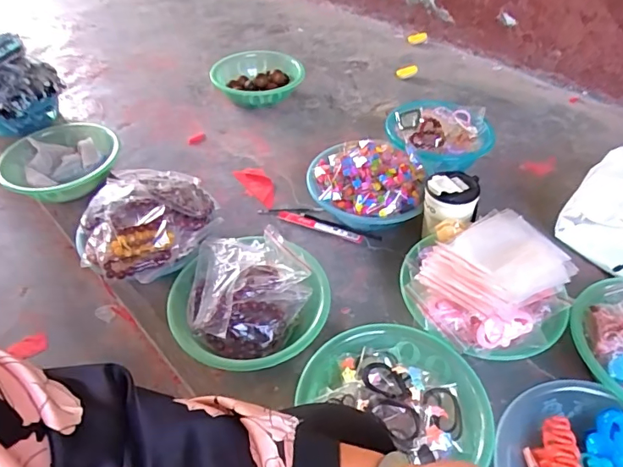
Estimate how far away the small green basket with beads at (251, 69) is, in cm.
121.9
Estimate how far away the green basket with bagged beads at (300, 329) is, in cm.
72.6
